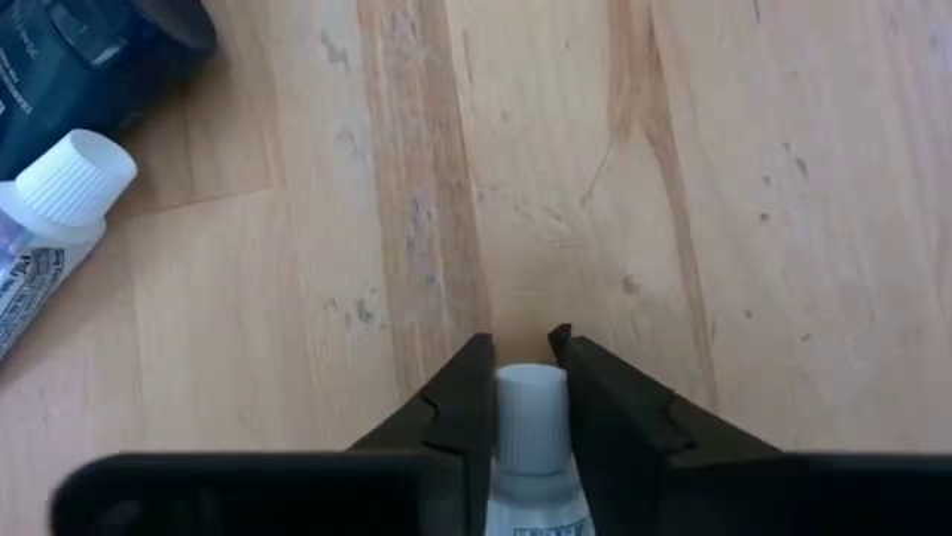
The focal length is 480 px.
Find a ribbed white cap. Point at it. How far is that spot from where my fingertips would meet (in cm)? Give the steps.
Where the fingertips would meet: pixel (524, 353), depth ≈ 10.9 cm
Ribbed white cap: pixel (70, 185), depth ≈ 10.1 cm
Forward = object depth − fingertip depth = 10.1 − 10.9 = -0.8 cm
Right of the fingertips ≈ -9.7 cm
Down from the fingertips ≈ -3.7 cm
Straight-line distance = √(forward² + right² + down²) = √((-0.8)² + (-9.7)² + (-3.7)²) = 10.4 cm
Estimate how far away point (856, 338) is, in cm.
9.5
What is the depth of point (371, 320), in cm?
10.8
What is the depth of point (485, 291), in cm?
10.5
